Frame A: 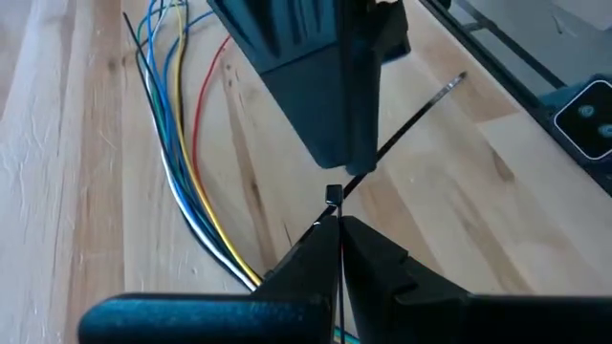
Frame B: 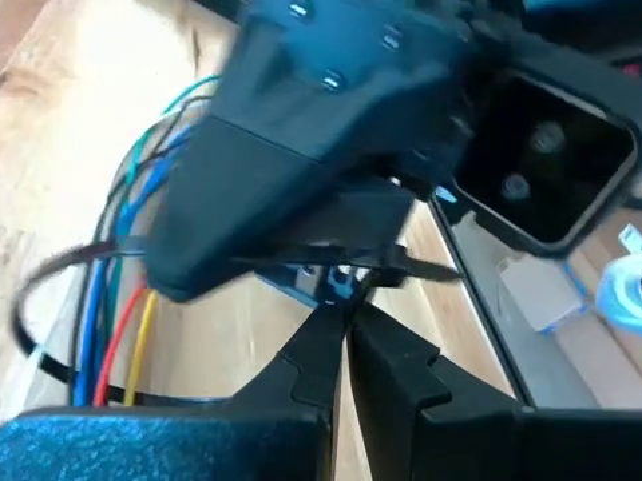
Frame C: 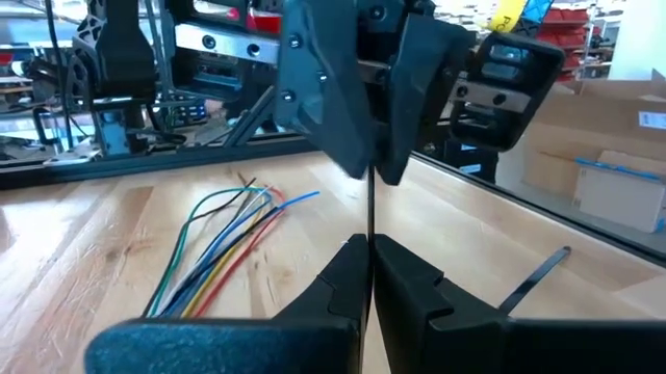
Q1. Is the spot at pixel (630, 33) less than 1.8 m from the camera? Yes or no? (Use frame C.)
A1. no

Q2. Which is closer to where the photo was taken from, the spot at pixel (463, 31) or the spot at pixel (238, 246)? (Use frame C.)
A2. the spot at pixel (463, 31)

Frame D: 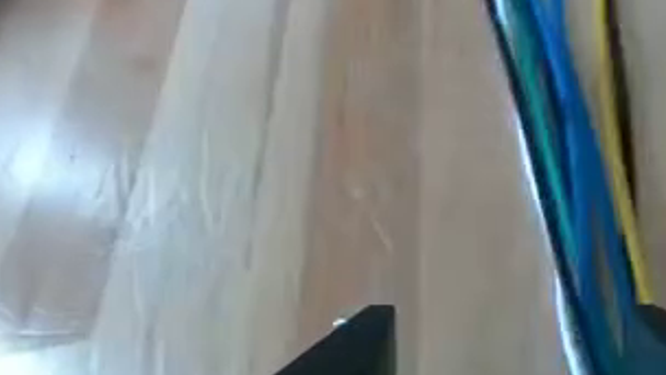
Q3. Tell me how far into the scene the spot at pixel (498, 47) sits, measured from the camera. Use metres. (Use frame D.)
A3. around 0.169 m

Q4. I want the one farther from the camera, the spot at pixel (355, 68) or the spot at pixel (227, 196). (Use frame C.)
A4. the spot at pixel (227, 196)

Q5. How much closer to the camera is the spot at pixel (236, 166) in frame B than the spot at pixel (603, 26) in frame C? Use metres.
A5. 2.927 m

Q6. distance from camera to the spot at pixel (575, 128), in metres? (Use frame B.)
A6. around 0.118 m

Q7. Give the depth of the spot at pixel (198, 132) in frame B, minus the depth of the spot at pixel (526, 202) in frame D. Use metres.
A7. -0.047 m

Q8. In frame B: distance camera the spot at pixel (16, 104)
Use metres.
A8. around 0.197 m

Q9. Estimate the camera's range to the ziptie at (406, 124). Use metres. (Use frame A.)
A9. around 0.247 m

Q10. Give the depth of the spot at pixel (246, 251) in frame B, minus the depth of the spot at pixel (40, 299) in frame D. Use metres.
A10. -0.114 m

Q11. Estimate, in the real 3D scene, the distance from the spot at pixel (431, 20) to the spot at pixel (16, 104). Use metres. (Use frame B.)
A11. around 0.196 m

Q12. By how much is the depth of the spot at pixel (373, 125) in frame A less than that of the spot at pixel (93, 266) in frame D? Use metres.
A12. 0.072 m

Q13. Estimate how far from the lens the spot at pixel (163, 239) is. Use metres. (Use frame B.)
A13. around 0.079 m

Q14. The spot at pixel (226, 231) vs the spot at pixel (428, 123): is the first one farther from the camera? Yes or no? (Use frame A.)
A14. no

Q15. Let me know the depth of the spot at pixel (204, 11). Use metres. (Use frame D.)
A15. around 0.245 m

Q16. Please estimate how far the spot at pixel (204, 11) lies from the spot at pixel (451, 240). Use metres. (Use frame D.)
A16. around 0.138 m

